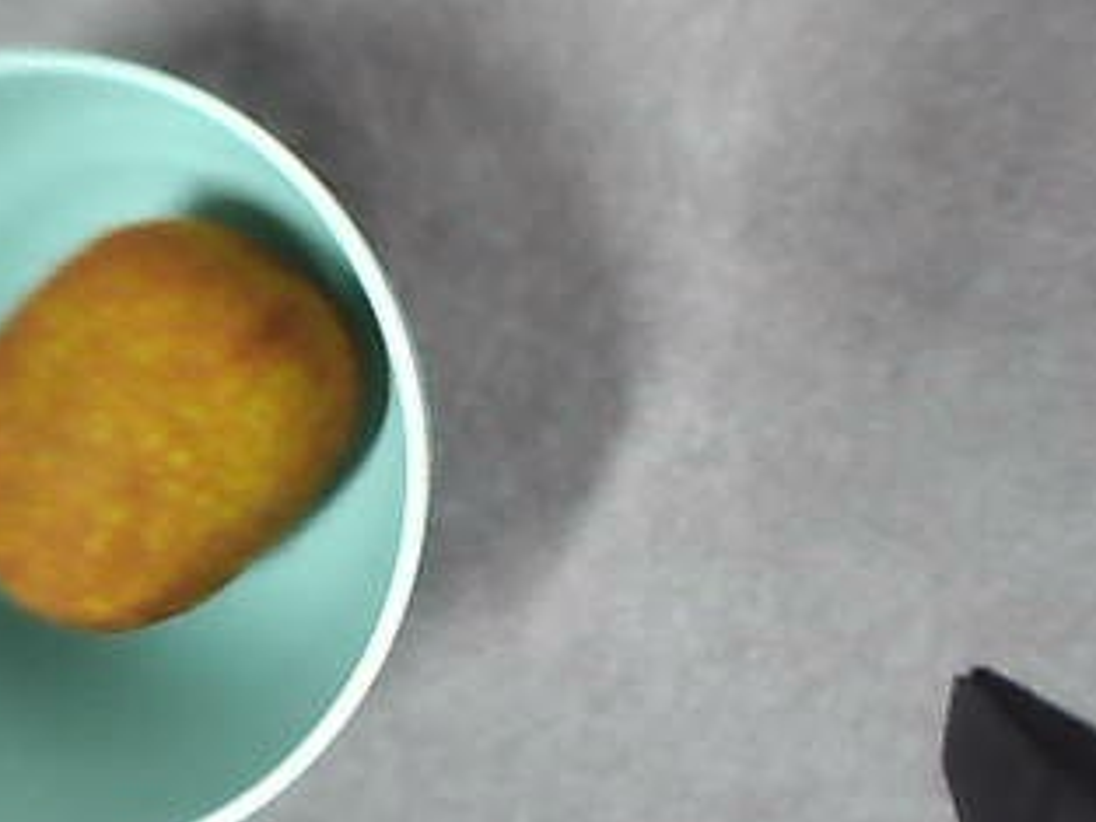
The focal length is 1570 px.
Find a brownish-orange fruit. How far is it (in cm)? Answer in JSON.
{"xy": [162, 411], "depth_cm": 23.5}
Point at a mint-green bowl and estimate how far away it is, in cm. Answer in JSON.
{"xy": [12, 743], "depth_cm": 25.2}
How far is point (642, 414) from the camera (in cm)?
26.1
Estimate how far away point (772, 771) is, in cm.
25.8
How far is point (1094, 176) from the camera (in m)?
0.242
